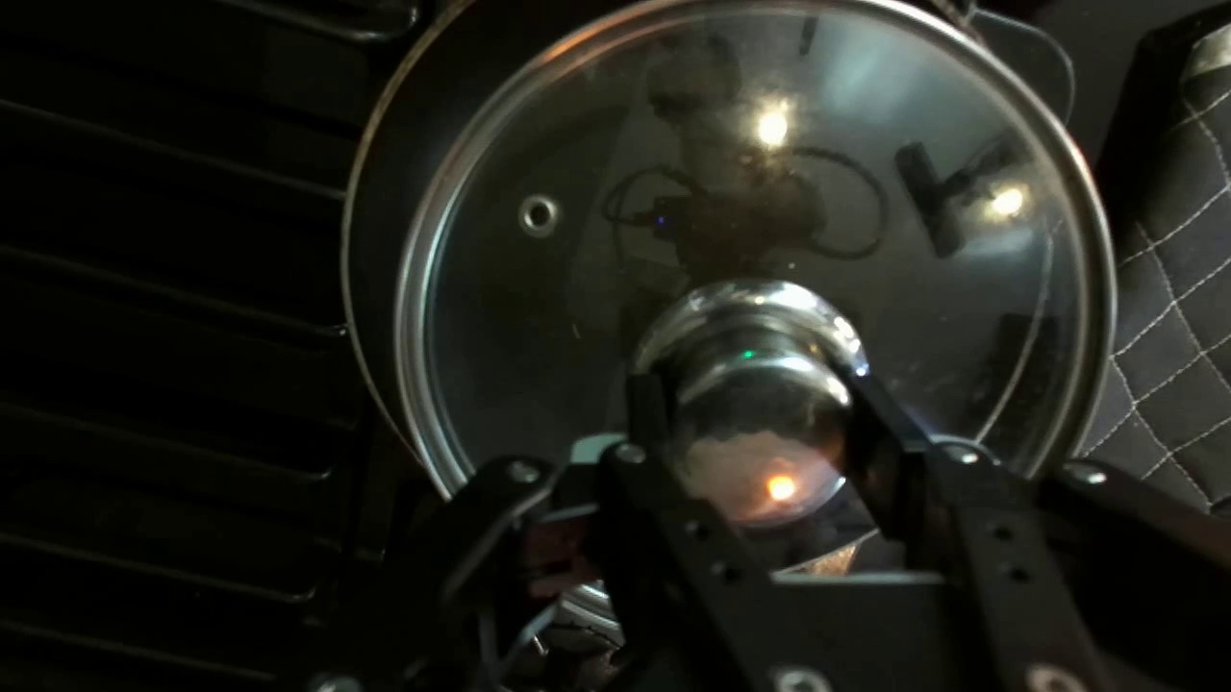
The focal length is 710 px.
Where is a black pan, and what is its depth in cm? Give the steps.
Location: (379, 250)
Edge pixels: (341, 252), (1108, 225)
Apparent size = √((1108 − 341)² + (252 − 225)²) = 767 px
Physical size ≈ 19.8 cm
Distance from the camera = focal length × physical size ÷ apparent size = 710 × 19.8 ÷ 767 = 18.3 cm
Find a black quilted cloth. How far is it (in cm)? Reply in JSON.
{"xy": [1172, 289], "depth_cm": 27.7}
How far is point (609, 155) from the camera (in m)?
0.168
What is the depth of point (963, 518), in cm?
9.9
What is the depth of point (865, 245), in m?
0.176
